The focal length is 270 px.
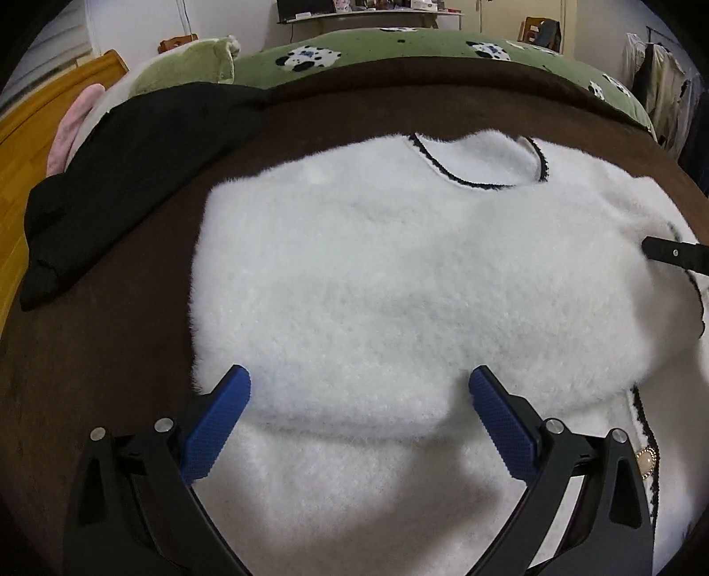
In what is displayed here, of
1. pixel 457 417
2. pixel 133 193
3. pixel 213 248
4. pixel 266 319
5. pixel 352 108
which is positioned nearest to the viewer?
pixel 457 417

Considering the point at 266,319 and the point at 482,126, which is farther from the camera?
the point at 482,126

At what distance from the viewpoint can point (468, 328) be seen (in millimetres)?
120

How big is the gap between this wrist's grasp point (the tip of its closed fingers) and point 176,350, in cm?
12.1

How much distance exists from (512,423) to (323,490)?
0.079 meters

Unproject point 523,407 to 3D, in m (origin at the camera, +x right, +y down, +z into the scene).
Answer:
(0.058, 0.040, 0.074)

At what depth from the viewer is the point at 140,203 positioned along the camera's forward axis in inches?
10.15

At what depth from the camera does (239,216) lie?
16.0 cm

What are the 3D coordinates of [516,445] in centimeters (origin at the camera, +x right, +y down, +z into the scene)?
(5.1, 4.9, 6.5)

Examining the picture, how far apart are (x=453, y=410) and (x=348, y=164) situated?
0.676 feet

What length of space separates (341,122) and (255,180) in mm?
212

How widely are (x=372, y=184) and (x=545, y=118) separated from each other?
1.427 ft

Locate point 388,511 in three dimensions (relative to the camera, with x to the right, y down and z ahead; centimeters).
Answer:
(1.4, 9.1, 8.5)

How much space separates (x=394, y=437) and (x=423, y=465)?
1.9 centimetres

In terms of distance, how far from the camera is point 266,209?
0.542ft

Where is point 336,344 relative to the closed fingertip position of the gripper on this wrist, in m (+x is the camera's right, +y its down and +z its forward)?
(-0.008, -0.012, -0.011)

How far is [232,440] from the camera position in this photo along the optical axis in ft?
0.332

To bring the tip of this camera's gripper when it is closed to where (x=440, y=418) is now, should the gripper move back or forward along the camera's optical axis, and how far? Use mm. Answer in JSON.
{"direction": "back", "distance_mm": 28}

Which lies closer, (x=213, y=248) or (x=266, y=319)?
(x=266, y=319)

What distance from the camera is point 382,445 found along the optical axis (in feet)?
0.337

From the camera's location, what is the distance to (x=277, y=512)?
0.083 m

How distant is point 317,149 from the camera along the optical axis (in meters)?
0.281

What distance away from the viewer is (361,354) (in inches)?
4.64

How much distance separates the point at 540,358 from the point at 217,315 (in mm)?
164

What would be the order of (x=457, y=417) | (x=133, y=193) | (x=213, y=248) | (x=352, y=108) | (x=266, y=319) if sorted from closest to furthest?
(x=457, y=417), (x=266, y=319), (x=213, y=248), (x=133, y=193), (x=352, y=108)

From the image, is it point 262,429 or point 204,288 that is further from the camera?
point 204,288

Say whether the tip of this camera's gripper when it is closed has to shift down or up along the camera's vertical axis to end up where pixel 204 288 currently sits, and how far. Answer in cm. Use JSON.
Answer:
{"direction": "up", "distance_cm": 3.7}
